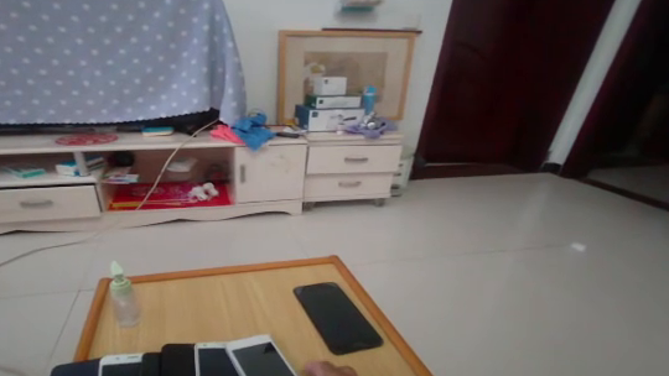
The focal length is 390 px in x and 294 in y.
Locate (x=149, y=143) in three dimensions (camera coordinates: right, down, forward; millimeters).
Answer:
(-792, -255, 1570)

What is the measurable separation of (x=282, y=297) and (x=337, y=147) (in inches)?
49.50

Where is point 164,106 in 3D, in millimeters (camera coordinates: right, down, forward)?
(-722, -463, 1567)

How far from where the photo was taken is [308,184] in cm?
187.1

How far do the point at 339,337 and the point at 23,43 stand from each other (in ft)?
5.568

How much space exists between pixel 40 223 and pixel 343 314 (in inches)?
61.41

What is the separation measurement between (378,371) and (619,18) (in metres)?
2.763

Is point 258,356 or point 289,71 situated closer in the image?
point 258,356

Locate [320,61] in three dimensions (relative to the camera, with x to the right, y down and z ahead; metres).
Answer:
(-0.084, -0.856, 2.006)

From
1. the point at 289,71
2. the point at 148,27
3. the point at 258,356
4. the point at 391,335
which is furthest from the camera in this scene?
the point at 289,71

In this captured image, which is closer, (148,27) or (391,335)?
(391,335)

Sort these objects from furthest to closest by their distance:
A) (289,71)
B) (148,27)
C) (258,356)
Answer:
1. (289,71)
2. (148,27)
3. (258,356)

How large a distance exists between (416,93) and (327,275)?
73.13 inches

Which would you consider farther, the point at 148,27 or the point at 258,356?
the point at 148,27

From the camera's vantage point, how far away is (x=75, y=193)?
150.8 cm

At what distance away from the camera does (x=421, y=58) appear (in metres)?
2.141

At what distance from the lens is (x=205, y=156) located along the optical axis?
6.174 ft

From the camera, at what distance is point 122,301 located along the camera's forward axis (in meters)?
0.527

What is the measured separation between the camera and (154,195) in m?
1.766

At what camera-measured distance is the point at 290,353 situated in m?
0.526

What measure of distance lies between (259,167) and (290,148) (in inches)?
6.84

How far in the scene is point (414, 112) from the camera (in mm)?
2323

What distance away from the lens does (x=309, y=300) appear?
25.08 inches
